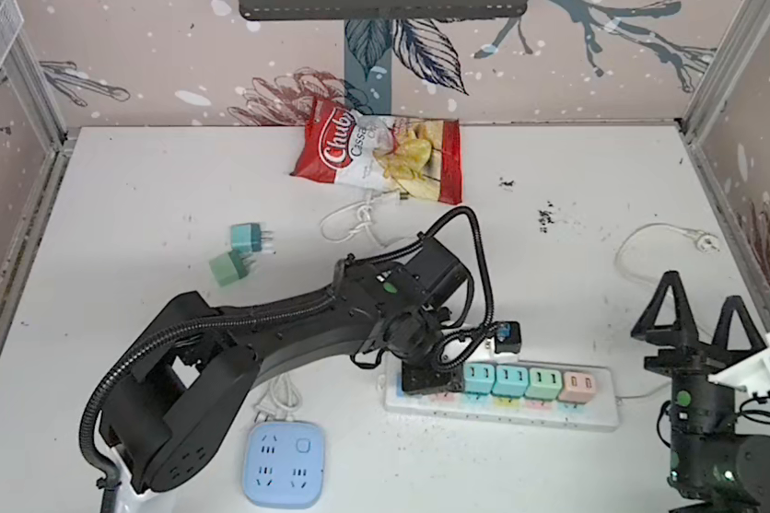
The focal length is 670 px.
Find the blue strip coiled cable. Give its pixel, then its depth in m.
(269, 407), 0.888 m
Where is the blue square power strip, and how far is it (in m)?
(284, 466), 0.826 m
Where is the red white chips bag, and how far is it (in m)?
(423, 159), 1.153 m
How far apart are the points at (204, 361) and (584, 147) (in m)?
0.892
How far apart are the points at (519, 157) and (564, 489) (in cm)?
53.7
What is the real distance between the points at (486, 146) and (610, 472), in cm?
56.5
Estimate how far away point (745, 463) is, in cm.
56.7
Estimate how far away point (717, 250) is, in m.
1.042
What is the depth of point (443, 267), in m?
0.724
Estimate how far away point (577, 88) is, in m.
1.224
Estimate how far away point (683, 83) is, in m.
1.209
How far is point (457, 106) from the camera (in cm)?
125.3
